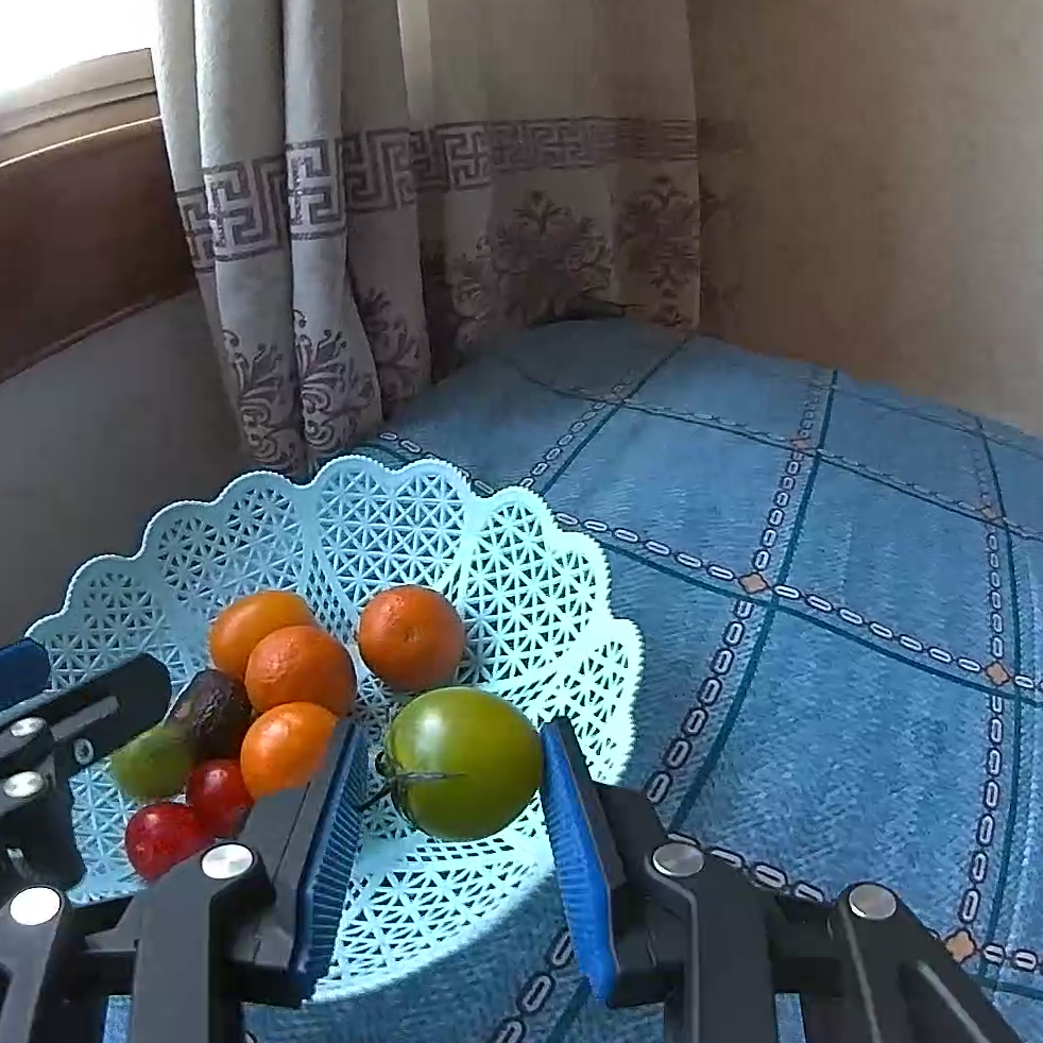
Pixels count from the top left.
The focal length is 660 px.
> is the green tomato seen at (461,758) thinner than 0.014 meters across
no
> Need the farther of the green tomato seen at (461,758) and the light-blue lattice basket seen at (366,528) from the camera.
light-blue lattice basket
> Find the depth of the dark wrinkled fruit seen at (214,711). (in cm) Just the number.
21.2
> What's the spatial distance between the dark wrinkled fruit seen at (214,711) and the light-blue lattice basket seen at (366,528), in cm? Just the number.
10.4
